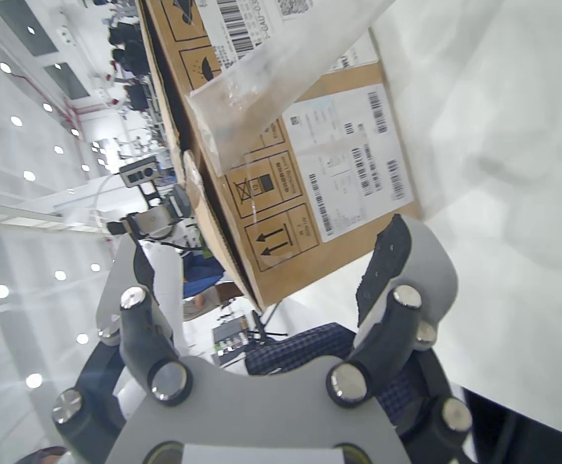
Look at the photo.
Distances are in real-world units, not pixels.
Distance, the spot at pixel (x=424, y=315) to the spot at pixel (x=22, y=345)?

~550.4cm.

Distance of the spot at pixel (x=127, y=223) from the lens?

~35.2cm.

From the camera's point of view, is the spot at pixel (x=424, y=315) more than 4.9cm away? Answer yes or no.

Yes.

What is the depth value of the spot at pixel (x=226, y=294)?

~260.7cm.

Give an estimate of the distance between the spot at pixel (x=452, y=171) and the spot at pixel (x=39, y=244).

~633.5cm.

How far are the spot at pixel (x=127, y=223) and the spot at pixel (x=505, y=105) from each other?

~43.7cm.

